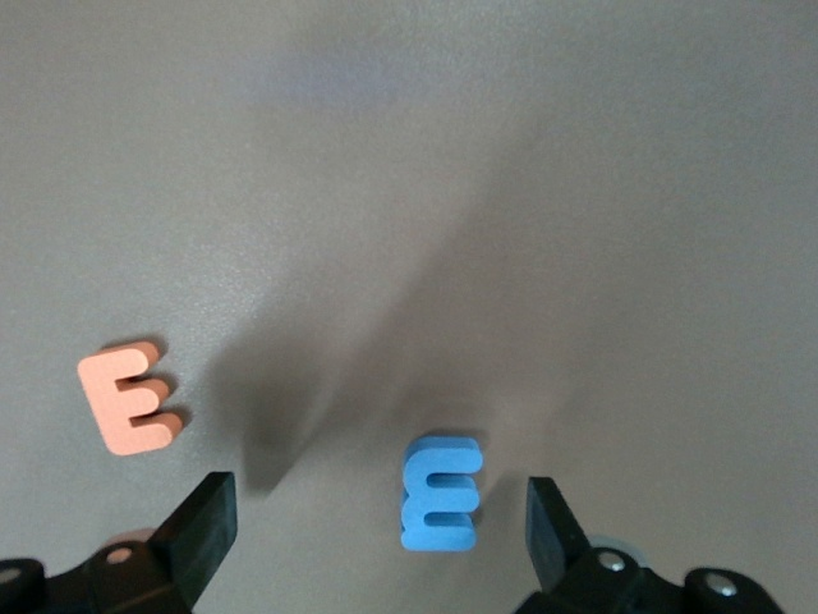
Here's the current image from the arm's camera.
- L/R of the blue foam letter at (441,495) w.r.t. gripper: Right.
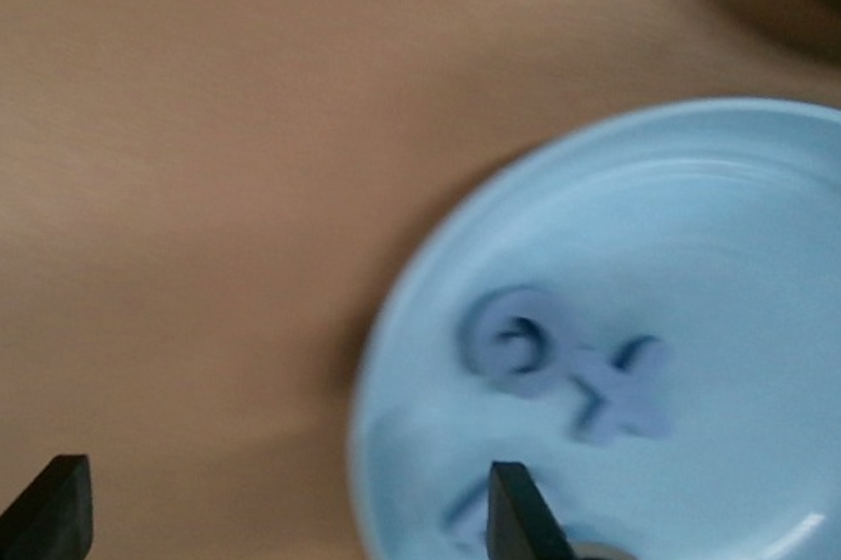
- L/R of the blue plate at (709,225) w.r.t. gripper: Right.
